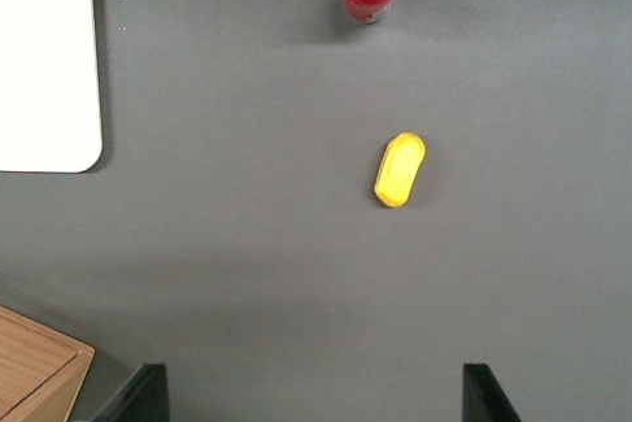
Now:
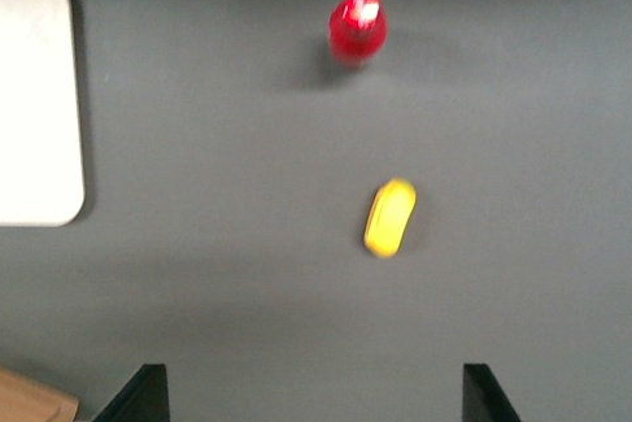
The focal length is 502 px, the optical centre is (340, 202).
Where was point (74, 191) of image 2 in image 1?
[92, 142]
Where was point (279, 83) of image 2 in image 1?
[293, 35]
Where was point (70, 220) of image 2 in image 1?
[89, 167]
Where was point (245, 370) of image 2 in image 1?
[257, 319]
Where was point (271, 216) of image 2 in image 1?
[284, 167]
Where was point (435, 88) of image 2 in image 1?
[446, 42]
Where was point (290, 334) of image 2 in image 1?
[300, 284]
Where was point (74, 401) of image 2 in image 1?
[90, 351]
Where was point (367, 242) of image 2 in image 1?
[377, 192]
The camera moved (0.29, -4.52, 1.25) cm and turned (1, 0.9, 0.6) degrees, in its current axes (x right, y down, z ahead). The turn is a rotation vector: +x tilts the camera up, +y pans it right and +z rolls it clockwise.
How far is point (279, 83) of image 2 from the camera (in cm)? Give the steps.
In image 1: (293, 35)
Lens distortion: small
With the camera's turn undone = (293, 35) rotated by (-1, -0.9, -0.6) degrees = (284, 45)
Parallax in y = 45 − 83 = -38 px
Pixels from centre = 45 − 202 = -157 px
Depth = (focal length × move down − pixels from centre × move ahead) ÷ parallax = (502 × (-4.52) − (-157) × 1.25) ÷ (-38) = (-2269.04 − (-196.25)) ÷ (-38) = -2072.79 ÷ (-38) = 54.5 cm
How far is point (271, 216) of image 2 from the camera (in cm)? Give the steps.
In image 1: (284, 167)
Lens distortion: small
With the camera's turn undone = (284, 167) rotated by (-1, -0.9, -0.6) degrees = (276, 176)
Parallax in y = 176 − 216 = -40 px
Pixels from centre = 176 − 202 = -26 px
Depth = (focal length × move down − pixels from centre × move ahead) ÷ parallax = (502 × (-4.52) − (-26) × 1.25) ÷ (-40) = (-2269.04 − (-32.5)) ÷ (-40) = -2236.54 ÷ (-40) = 55.9 cm
